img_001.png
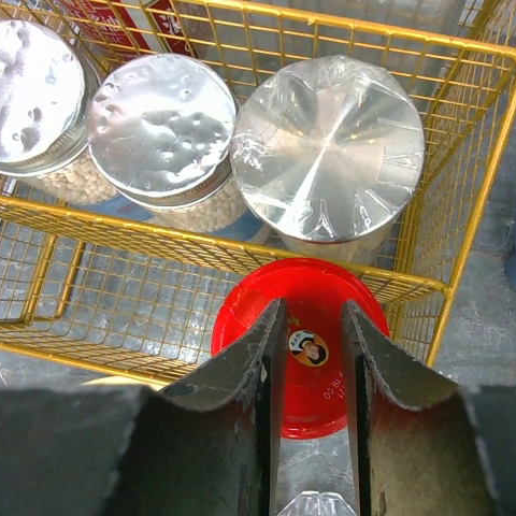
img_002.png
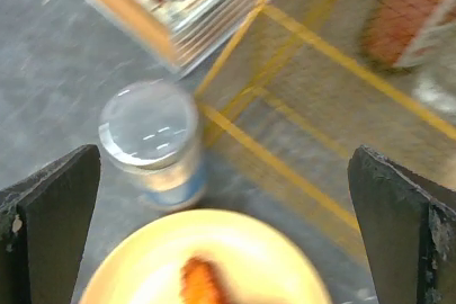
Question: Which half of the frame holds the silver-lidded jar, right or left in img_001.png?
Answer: Left.

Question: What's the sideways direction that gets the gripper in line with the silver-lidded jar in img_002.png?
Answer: Left.

